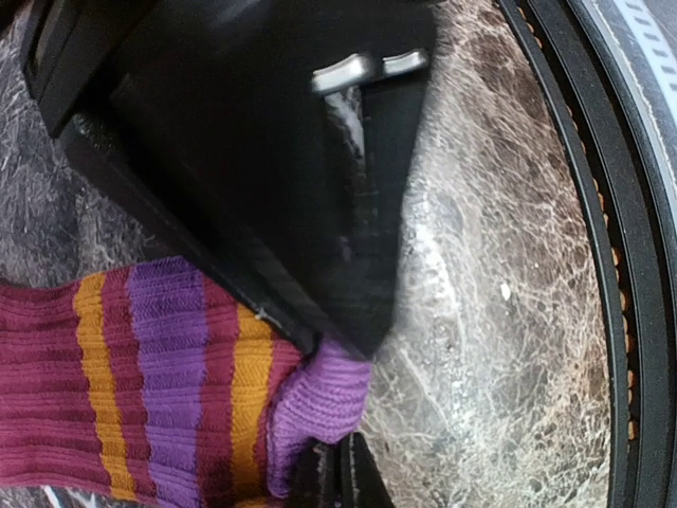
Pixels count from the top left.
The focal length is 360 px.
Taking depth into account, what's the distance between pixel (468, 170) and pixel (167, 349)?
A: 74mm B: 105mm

B

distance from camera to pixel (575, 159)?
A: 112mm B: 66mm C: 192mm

A

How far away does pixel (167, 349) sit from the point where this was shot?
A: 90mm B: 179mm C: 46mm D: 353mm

A

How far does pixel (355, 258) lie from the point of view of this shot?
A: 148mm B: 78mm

B

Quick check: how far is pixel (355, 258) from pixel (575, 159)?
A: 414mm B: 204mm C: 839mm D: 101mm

D

